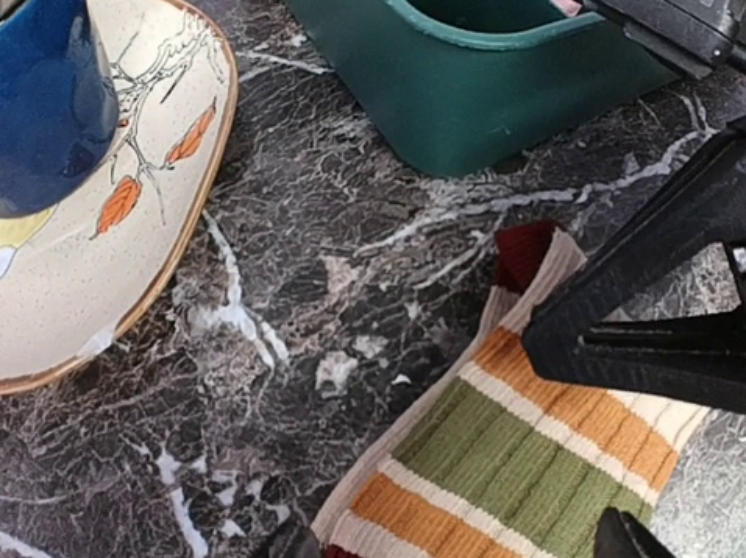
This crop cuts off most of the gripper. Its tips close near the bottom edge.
### tcp to the blue mug along the approach axis, how far
~7.9 cm.

### right of the claw: the round cream plate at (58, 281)?
No.

### In the wrist-mounted camera's frame, is an up or a down shift needed to point at the round cream plate?
Up.

### At what distance from the camera does the round cream plate appear?
~16.1 cm.

### Would a 2 cm advance of the TCP along its approach vector fall short of the striped sock?
Yes.

### The blue mug: lateral and vertical shift needed to align the TCP?
Left: 13.2 cm, up: 8.0 cm.

### On the wrist camera, does the arm need to shift up or down to be pointed dead at the green tray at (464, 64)?
Up.

